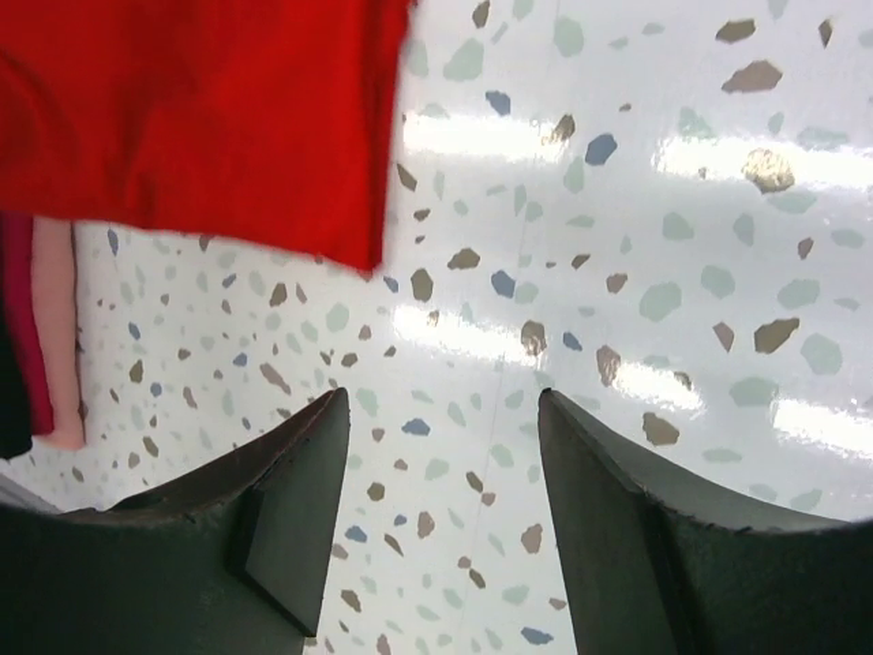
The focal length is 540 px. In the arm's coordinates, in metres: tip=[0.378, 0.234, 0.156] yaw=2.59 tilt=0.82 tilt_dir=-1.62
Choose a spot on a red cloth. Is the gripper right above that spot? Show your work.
Red cloth: pixel (17, 225)
Spot straight below the gripper: (572, 326)
Error right in the picture ≈ -0.420 m
Error up in the picture ≈ 0.054 m
Picture right, in the arm's axes = (cos(yaw), sin(yaw)) = (cos(2.59), sin(2.59)) = (-0.852, 0.524)
Picture up, in the arm's axes = (-sin(yaw), cos(yaw)) = (-0.524, -0.852)
Move = error right · picture right + error up · picture up = -0.420 · (-0.852, 0.524) + 0.054 · (-0.524, -0.852) = (0.330, -0.266) m
Target = tip + move = (0.378, 0.234) + (0.330, -0.266) = (0.708, -0.032) m
Distance to move = √(0.330² + (-0.266)²) = 0.424 m
Lined up (within 0.02 m)? 0.424 ≥ 0.02, so no
